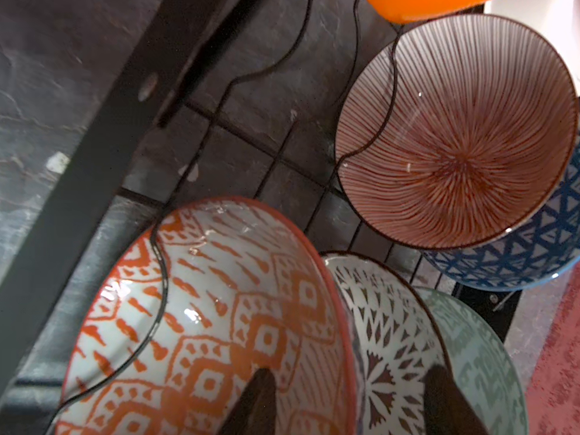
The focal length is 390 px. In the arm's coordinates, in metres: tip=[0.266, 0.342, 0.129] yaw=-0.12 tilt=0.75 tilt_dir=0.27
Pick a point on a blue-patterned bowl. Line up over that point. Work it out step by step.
Blue-patterned bowl: at (526, 258)
Spot straight below the gripper: (185, 246)
Gap right in the image ≈ 0.154 m
Gap up in the image ≈ -0.020 m
Image right, in the arm's axes = (cos(yaw), sin(yaw)) = (cos(-0.12), sin(-0.12)) = (0.993, -0.120)
Image up, in the arm's axes = (-sin(yaw), cos(yaw)) = (0.120, 0.993)
Move = gap right * image right + gap up * image up = 0.154 * (0.993, -0.120) + (-0.020) * (0.120, 0.993) = (0.151, -0.038) m
New position = tip + move = (0.266, 0.342) + (0.151, -0.038) = (0.417, 0.304) m
Distance to move = sqrt(0.151^2 + (-0.038)^2) = 0.156 m
Lined up to begin with (within 0.02 m)? 0.156 >= 0.02, so no
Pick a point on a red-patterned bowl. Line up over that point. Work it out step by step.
Red-patterned bowl: at (460, 170)
Spot straight below the gripper: (185, 246)
Gap right in the image ≈ 0.137 m
Gap up in the image ≈ 0.024 m
Image right, in the arm's axes = (cos(yaw), sin(yaw)) = (cos(-0.12), sin(-0.12)) = (0.993, -0.120)
Image up, in the arm's axes = (-sin(yaw), cos(yaw)) = (0.120, 0.993)
Move = gap right * image right + gap up * image up = 0.137 * (0.993, -0.120) + 0.024 * (0.120, 0.993) = (0.139, 0.007) m
New position = tip + move = (0.266, 0.342) + (0.139, 0.007) = (0.405, 0.349) m
Distance to move = sqrt(0.139^2 + 0.007^2) = 0.139 m
Lined up to begin with (within 0.02 m)? 0.139 >= 0.02, so no
